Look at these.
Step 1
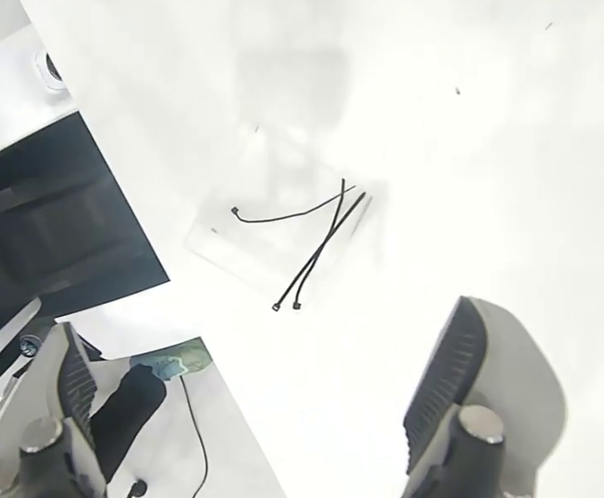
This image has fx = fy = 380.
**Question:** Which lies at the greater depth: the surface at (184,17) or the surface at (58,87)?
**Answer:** The surface at (58,87)

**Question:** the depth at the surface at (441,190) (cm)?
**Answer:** 25.8 cm

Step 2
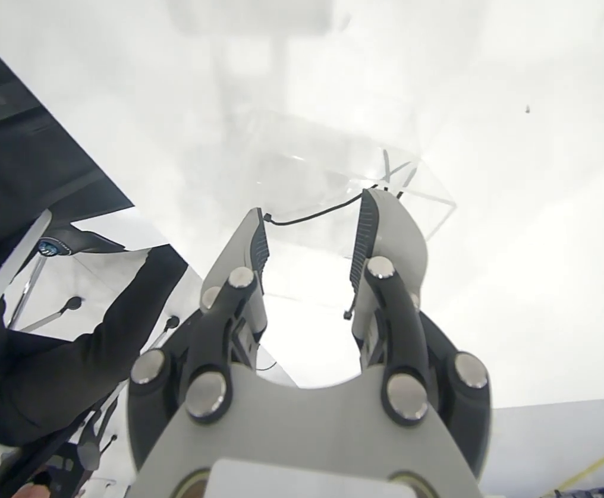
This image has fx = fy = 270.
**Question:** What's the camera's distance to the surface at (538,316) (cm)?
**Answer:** 24.4 cm

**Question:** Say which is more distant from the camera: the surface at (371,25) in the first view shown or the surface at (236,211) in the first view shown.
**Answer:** The surface at (236,211) in the first view shown

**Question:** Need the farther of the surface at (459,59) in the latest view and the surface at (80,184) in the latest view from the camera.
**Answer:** The surface at (80,184) in the latest view

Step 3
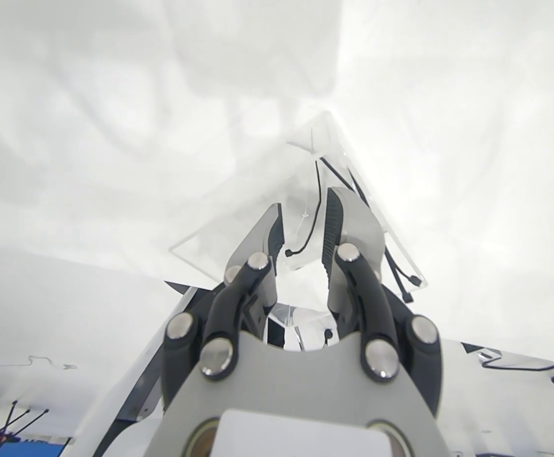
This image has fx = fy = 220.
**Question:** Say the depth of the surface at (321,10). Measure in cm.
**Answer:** 7.2 cm

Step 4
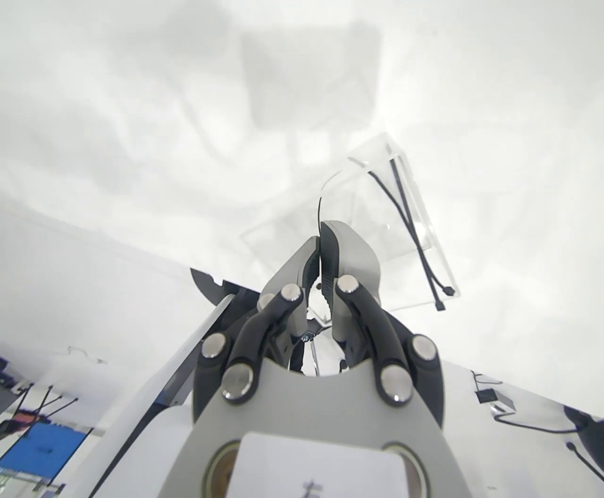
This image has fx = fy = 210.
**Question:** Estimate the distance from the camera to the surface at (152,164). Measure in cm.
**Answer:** 14.9 cm

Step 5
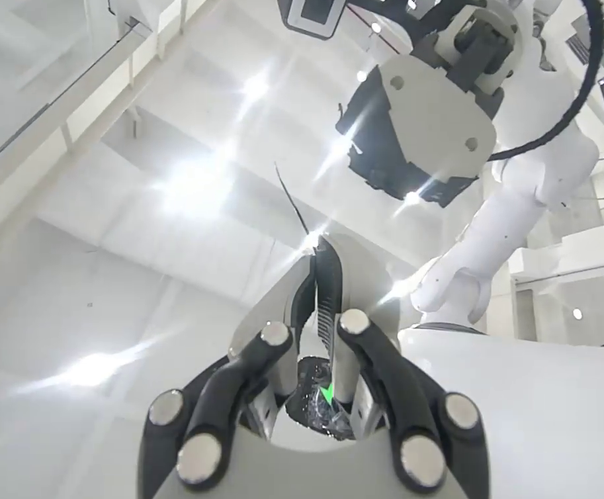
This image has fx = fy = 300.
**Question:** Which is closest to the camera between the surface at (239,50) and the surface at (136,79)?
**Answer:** The surface at (136,79)

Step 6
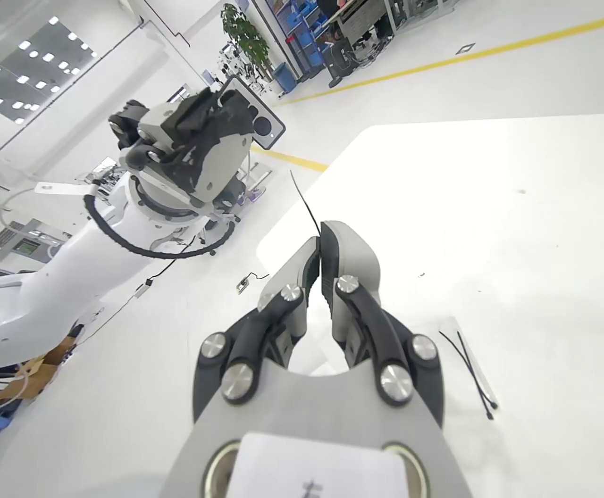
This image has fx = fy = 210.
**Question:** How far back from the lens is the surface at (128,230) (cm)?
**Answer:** 23.0 cm

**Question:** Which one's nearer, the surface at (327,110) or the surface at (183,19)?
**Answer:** The surface at (327,110)

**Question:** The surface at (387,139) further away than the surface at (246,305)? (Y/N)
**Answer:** N

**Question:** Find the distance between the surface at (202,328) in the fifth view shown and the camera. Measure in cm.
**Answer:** 478.0 cm

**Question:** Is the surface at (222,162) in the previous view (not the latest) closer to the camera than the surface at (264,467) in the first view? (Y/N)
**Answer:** N

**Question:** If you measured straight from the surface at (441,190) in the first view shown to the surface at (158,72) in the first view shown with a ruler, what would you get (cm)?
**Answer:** 20.0 cm

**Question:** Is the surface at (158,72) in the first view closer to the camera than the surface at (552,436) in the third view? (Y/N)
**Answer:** Y

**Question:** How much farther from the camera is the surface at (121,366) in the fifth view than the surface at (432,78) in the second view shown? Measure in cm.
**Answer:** 421.8 cm

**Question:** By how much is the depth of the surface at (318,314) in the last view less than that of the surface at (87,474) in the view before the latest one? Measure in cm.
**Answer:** 325.5 cm

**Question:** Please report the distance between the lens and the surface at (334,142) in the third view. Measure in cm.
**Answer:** 10.7 cm

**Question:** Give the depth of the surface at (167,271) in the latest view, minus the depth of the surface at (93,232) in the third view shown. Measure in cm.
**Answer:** 269.4 cm

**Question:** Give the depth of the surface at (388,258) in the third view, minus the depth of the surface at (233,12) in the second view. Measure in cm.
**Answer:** 6.3 cm

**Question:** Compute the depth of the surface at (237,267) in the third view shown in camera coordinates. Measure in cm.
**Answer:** 8.9 cm

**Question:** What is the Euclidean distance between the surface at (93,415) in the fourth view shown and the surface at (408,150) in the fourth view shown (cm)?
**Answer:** 524.1 cm

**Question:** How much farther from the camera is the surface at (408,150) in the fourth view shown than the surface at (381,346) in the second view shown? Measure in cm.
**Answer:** 4.9 cm

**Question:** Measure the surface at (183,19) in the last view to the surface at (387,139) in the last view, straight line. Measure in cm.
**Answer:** 772.7 cm

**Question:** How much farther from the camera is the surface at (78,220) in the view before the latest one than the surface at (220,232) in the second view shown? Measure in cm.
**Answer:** 442.5 cm

